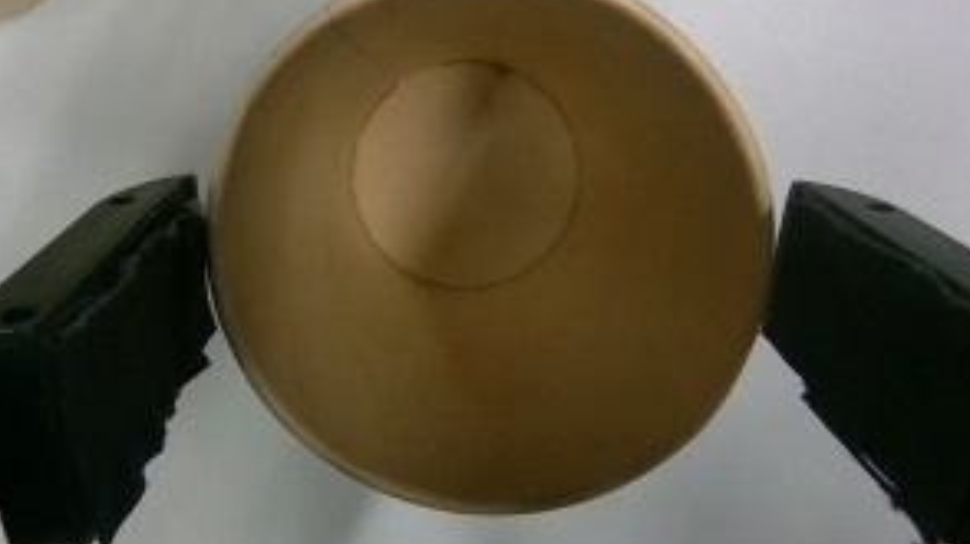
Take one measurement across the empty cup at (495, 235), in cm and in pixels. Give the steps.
True size ≈ 6.9 cm
Endpoints: (212, 235), (770, 235)
Size in pixels = 770 - 212 = 558 px
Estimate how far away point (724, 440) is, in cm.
18.2
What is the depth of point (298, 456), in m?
0.185
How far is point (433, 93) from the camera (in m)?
0.163
